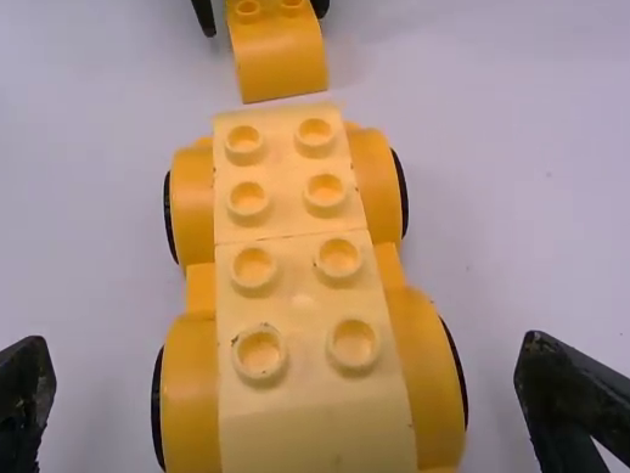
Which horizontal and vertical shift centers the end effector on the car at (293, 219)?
You'd go 0.1 in right and 0.9 in up.
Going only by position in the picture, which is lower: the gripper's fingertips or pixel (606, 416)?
Pixel (606, 416) is lower in the picture.
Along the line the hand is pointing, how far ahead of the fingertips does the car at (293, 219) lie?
About 0.6 in.
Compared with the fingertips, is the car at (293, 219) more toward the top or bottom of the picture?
The car at (293, 219) is closer to the top edge than the fingertips.
